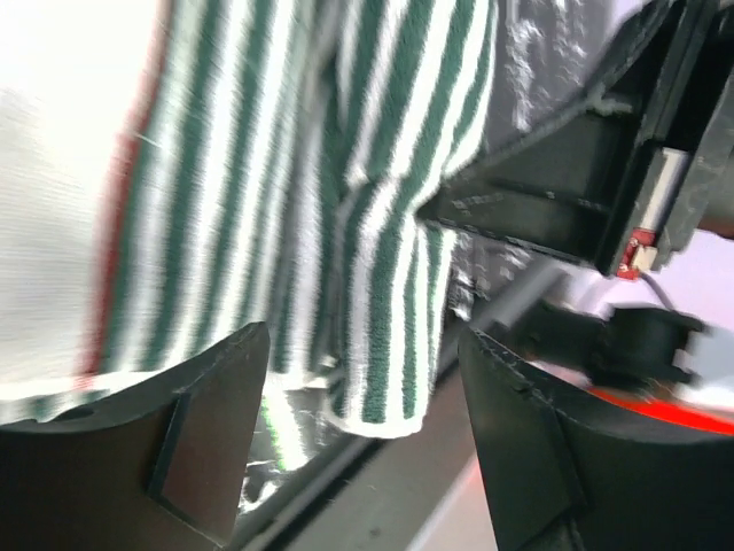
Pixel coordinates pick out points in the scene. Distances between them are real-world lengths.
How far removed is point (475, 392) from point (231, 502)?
0.237ft

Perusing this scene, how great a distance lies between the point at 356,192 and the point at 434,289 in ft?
0.184

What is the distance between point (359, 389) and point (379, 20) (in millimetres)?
143

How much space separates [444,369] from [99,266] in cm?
27.1

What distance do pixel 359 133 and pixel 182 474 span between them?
0.138m

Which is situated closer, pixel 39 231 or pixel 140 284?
pixel 39 231

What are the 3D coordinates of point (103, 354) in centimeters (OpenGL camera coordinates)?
(-9.5, -2.7, -15.8)

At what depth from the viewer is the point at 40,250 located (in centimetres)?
13.8

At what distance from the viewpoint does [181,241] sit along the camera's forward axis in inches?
6.81

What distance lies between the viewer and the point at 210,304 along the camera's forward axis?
18.7 centimetres

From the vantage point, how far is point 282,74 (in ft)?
0.634

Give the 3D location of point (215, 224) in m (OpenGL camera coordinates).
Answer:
(-0.063, 0.023, -0.183)

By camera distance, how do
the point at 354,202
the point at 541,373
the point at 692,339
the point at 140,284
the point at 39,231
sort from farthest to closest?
the point at 692,339
the point at 354,202
the point at 140,284
the point at 39,231
the point at 541,373

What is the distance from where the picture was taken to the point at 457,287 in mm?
350

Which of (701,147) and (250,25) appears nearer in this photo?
(701,147)

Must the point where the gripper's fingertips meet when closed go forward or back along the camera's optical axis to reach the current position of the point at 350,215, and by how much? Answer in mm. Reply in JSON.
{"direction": "forward", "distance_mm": 37}

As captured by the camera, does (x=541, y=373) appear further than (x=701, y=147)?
No

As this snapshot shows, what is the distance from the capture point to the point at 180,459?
0.080 m

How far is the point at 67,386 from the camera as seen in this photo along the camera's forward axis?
151 millimetres

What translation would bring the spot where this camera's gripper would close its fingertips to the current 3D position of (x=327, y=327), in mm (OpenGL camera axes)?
(-20, -6, -87)

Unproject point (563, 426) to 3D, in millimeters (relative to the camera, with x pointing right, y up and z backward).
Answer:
(32, -24, -74)

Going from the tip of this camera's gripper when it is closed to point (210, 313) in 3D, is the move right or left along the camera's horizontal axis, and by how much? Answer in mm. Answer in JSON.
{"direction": "left", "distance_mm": 65}

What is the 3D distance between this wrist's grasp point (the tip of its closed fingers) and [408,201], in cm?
6.3

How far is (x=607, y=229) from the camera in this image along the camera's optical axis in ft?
0.566

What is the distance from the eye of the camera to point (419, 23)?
164mm

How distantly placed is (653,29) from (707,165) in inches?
1.95

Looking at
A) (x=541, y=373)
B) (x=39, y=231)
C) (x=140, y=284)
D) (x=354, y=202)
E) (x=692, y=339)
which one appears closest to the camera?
(x=541, y=373)
